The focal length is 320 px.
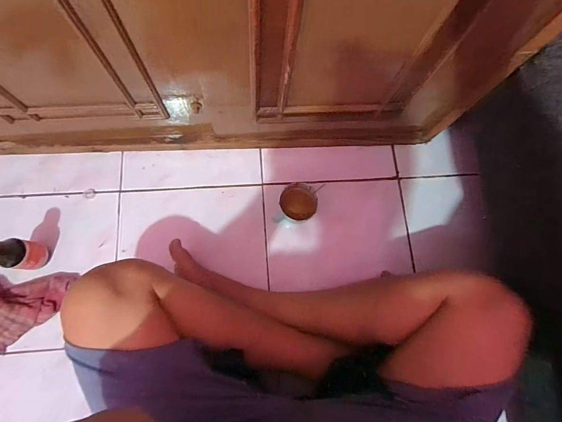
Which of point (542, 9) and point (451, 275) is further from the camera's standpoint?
point (451, 275)

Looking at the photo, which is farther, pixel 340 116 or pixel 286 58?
pixel 340 116

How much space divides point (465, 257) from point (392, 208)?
16.8 centimetres

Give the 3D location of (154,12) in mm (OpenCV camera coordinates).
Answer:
(-175, -275, 434)

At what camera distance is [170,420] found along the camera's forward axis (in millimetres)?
412

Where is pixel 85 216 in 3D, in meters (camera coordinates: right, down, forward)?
(-0.411, 0.012, 0.665)

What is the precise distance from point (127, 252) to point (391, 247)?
552 mm

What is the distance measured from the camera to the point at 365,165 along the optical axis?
74.0 cm

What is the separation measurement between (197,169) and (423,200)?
0.501m

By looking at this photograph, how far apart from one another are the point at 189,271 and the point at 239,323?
0.400 ft

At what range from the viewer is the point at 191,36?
49.2 cm

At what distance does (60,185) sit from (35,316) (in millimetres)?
277

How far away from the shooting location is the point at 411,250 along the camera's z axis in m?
0.690

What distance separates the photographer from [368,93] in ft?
1.809

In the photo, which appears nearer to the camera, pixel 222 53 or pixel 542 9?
pixel 542 9

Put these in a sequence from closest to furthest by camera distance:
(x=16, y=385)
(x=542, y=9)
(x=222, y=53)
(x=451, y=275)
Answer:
1. (x=542, y=9)
2. (x=451, y=275)
3. (x=222, y=53)
4. (x=16, y=385)

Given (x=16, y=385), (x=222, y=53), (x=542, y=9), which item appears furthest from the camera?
(x=16, y=385)

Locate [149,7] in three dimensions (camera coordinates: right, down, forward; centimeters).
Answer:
(-17.9, -27.6, 42.6)

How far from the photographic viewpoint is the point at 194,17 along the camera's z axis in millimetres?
474

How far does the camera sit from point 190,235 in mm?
658

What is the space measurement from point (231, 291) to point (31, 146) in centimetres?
54.9

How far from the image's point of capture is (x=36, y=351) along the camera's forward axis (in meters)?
0.618

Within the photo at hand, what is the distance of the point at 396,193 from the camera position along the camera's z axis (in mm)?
706
